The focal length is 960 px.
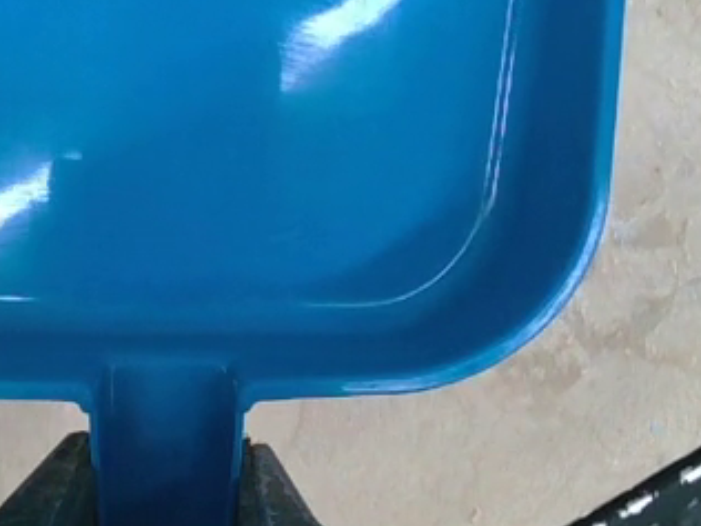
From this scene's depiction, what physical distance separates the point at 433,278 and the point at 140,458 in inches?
2.04

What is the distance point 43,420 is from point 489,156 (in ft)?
0.427

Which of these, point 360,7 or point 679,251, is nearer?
point 360,7

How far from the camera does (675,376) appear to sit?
0.864ft

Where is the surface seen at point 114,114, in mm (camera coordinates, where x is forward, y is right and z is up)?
(136, -34, 22)

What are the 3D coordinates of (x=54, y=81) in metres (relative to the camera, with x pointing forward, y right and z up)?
(0.134, -0.043, 0.026)

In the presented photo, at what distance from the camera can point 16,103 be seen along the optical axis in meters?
0.133

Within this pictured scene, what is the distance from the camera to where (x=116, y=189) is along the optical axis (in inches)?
5.39

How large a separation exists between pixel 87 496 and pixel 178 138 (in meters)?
0.053

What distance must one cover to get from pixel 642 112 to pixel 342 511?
123 mm

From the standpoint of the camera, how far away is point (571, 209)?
13.5cm

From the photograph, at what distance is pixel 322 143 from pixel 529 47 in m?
0.033

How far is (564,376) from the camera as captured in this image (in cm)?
25.4

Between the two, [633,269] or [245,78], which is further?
[633,269]

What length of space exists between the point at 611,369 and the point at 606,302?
0.061ft

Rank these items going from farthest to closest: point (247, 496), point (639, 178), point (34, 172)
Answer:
point (639, 178)
point (34, 172)
point (247, 496)

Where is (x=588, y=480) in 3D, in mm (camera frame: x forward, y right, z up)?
(265, 63, -59)

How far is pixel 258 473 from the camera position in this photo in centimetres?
12.2

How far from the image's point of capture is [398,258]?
0.146 m

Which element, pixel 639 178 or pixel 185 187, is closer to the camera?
pixel 185 187

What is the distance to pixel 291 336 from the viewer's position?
0.138 meters

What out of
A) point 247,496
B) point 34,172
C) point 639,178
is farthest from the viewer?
point 639,178

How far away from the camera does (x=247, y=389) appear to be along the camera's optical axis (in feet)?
0.408
